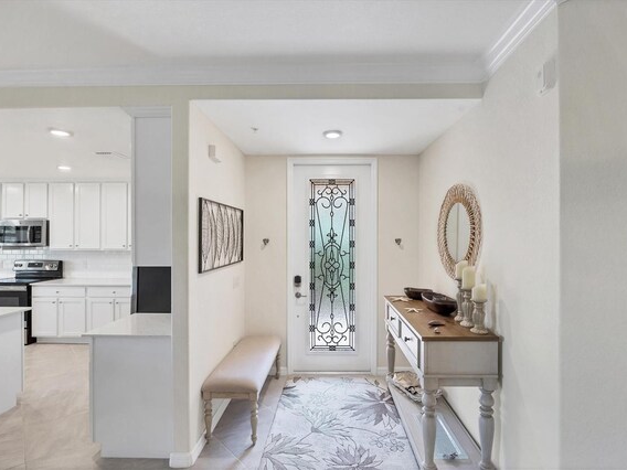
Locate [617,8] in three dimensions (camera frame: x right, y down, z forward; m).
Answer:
(1.32, -0.98, 1.37)

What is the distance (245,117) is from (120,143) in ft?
4.82

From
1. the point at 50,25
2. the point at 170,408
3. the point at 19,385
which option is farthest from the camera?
the point at 19,385

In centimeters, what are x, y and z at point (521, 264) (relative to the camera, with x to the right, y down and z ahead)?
(109, 15, 165)

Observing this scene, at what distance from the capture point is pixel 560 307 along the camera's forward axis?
1.38m

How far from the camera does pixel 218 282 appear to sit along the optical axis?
2.72 m

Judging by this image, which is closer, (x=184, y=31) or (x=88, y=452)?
(x=184, y=31)

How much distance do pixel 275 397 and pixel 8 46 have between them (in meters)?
3.19

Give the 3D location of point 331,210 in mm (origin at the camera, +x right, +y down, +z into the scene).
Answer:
(207, -276, 3580)

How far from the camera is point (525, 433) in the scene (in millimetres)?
1604

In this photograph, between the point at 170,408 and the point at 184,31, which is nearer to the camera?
the point at 184,31

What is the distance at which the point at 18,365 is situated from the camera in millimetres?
3011

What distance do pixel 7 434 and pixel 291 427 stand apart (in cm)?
221

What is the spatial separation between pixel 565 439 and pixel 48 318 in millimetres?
5834

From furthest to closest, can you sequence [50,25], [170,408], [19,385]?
[19,385] > [170,408] > [50,25]

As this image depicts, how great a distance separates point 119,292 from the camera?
457cm

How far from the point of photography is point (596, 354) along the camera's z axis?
1363mm

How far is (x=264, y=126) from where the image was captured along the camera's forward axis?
263 centimetres

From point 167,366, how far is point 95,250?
3.81 m

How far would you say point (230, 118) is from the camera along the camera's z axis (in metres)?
2.47

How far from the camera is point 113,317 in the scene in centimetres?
458

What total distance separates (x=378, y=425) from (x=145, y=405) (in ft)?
5.72
